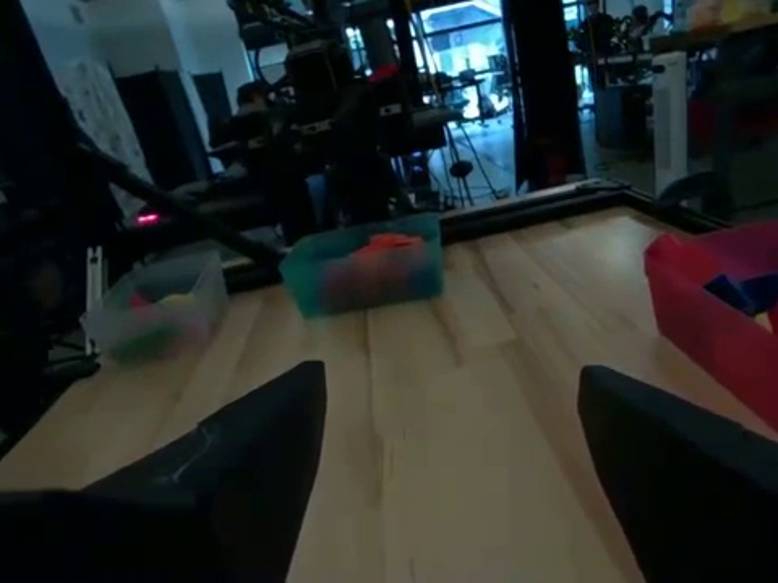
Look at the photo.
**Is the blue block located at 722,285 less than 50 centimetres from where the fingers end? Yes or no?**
yes

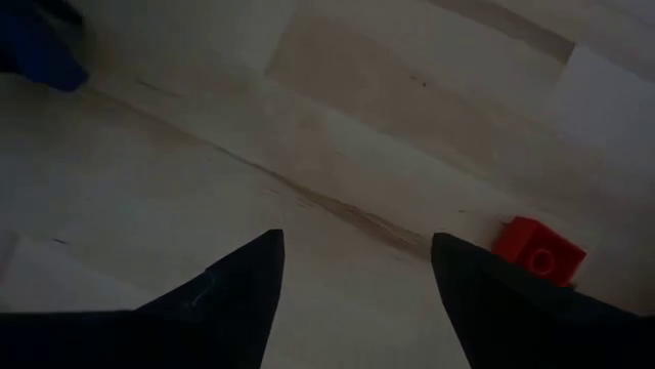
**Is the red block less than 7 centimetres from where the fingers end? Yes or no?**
no

